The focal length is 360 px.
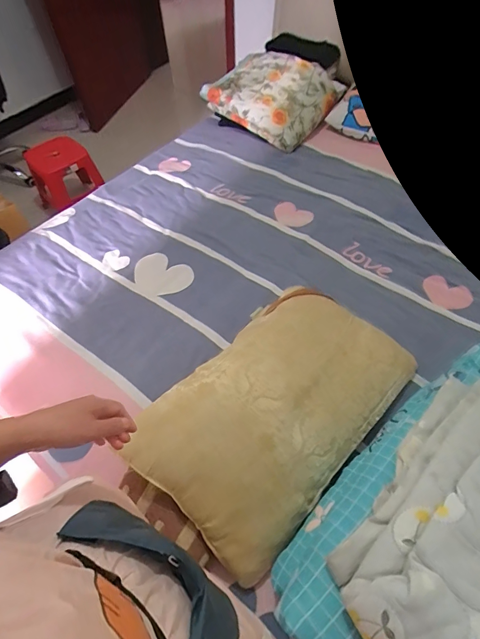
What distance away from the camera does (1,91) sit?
1.906 m

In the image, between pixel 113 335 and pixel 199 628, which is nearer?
pixel 199 628

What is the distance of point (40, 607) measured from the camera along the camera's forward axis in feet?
0.621

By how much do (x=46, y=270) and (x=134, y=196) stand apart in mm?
472

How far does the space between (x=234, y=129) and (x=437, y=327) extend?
1.184m

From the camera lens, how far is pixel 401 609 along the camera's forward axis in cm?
44.4

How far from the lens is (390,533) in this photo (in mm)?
513

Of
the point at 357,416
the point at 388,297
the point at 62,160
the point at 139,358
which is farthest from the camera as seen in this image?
the point at 62,160

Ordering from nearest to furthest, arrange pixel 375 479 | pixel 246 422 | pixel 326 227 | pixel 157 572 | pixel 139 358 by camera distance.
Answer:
pixel 157 572 → pixel 375 479 → pixel 246 422 → pixel 139 358 → pixel 326 227

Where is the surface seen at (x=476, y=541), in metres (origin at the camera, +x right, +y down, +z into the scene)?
(0.323, 0.303, 0.488)

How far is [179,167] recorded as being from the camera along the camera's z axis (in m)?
1.459

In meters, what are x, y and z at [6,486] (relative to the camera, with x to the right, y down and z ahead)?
(-0.249, 0.179, 0.382)

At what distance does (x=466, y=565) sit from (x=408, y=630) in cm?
11.6

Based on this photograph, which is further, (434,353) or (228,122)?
(228,122)

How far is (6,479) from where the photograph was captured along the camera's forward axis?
15.21 inches

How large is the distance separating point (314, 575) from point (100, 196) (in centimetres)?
142.1

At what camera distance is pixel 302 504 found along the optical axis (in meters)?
0.729

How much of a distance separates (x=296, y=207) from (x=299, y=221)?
6.8cm

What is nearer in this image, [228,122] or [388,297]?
[388,297]

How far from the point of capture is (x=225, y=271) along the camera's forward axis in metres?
1.155

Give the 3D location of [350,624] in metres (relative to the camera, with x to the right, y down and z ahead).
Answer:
(0.154, 0.424, 0.497)

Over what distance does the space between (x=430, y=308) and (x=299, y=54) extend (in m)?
1.224

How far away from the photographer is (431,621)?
0.439 meters
